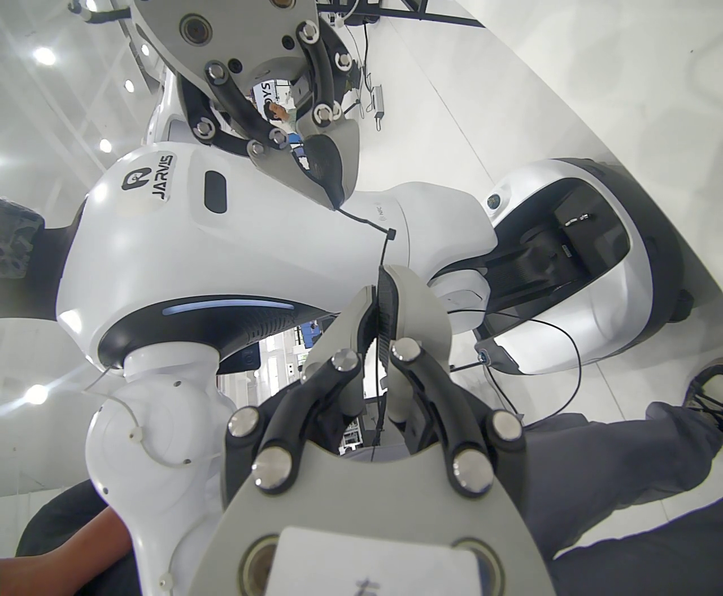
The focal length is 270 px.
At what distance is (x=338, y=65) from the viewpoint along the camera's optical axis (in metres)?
0.13

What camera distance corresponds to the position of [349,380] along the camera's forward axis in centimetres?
7.7

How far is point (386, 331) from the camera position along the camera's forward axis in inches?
4.03

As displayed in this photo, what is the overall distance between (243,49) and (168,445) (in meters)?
0.28

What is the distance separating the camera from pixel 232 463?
0.06 metres

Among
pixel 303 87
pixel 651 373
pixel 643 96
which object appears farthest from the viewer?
pixel 651 373

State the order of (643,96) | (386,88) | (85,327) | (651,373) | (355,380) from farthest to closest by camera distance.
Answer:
1. (386,88)
2. (651,373)
3. (85,327)
4. (643,96)
5. (355,380)

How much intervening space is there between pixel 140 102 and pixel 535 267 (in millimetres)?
5459

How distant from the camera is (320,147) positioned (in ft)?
0.45

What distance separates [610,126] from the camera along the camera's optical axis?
9.99 inches

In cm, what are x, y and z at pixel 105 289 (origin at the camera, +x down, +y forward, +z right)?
(0.4, 25.2, -25.7)

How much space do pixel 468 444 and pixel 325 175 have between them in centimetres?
13.8

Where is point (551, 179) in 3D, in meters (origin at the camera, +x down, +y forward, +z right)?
(-0.290, 0.719, 0.510)

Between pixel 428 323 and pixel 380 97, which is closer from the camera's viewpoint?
pixel 428 323

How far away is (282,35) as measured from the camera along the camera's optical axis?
0.349 feet

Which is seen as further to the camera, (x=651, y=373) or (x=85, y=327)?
(x=651, y=373)

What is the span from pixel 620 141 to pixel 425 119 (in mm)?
1839

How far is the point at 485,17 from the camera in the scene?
379mm

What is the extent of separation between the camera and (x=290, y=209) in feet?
1.14

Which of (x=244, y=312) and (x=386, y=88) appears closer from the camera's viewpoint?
(x=244, y=312)

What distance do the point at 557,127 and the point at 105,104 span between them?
4990 mm

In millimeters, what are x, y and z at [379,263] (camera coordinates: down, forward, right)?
(-32, 405, 24)
